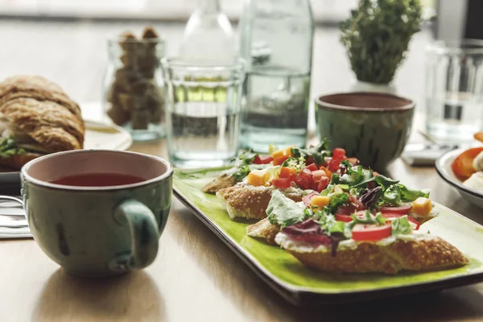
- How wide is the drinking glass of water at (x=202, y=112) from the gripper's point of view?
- 6.8 cm.
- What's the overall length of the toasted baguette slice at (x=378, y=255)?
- 12.7 cm.
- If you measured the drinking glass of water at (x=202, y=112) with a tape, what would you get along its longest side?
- 9.6 cm.
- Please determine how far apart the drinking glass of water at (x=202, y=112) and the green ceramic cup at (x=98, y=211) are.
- 31.9 cm.
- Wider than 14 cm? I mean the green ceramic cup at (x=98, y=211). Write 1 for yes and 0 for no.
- 0
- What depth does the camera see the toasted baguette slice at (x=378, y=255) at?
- 67.5 cm.
